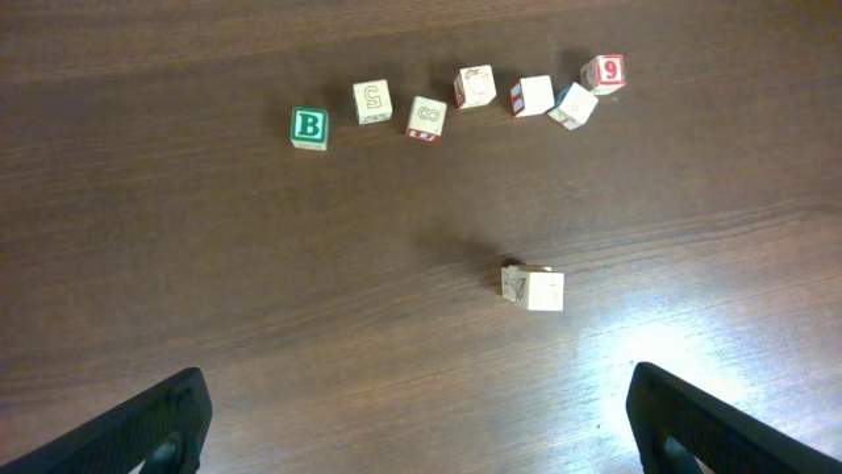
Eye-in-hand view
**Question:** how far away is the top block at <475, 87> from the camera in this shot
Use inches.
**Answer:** approx. 15.7 in

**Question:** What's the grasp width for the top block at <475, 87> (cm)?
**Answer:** approx. 3.6 cm

